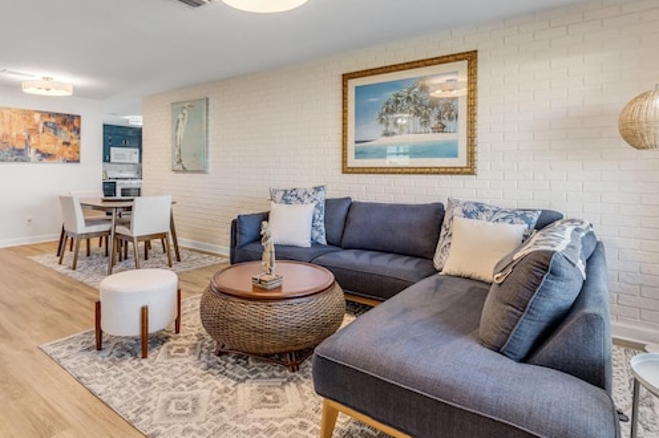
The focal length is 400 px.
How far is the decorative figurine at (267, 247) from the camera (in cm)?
241.2
